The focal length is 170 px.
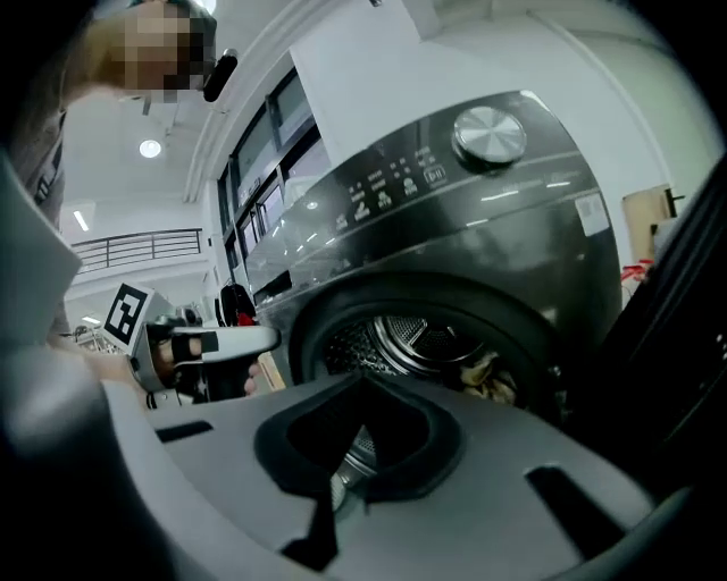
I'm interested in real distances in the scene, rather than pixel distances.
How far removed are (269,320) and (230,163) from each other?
4661mm

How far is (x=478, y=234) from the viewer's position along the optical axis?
13.5cm

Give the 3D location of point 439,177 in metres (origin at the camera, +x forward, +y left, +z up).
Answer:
(0.141, -0.073, 0.105)

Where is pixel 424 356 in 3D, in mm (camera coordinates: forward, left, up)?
(681, -262, -302)

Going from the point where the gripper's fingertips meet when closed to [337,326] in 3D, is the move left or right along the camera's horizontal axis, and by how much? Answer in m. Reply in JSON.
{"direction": "left", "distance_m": 0.032}

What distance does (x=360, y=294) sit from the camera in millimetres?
223

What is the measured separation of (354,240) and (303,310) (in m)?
0.147

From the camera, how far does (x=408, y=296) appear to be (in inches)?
7.49

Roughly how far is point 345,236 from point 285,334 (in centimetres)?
23.1

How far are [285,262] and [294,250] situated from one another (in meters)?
0.035

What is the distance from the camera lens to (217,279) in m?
3.208

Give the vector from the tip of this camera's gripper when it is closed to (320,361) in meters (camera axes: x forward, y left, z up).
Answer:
(0.231, 0.082, -0.105)

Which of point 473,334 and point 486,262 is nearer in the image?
point 486,262

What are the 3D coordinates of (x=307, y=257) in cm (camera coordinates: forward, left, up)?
(24.1, 8.1, 4.3)

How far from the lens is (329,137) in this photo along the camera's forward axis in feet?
3.745

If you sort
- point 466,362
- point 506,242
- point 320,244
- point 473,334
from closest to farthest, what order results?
point 506,242 < point 473,334 < point 320,244 < point 466,362

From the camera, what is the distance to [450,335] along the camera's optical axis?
2.009 feet

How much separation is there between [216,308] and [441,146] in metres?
3.902

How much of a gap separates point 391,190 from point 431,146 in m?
0.061

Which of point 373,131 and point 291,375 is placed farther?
point 373,131

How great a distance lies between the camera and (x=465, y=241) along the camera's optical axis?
0.464 ft

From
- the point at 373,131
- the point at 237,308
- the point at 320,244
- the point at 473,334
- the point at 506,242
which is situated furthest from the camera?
the point at 237,308

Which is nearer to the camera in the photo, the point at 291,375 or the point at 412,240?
the point at 412,240

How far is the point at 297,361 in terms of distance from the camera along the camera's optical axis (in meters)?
0.333

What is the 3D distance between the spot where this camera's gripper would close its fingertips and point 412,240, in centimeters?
12.8

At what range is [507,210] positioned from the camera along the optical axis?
0.116 meters

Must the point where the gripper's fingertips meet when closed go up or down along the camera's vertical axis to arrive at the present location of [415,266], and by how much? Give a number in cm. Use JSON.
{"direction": "up", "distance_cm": 7.4}
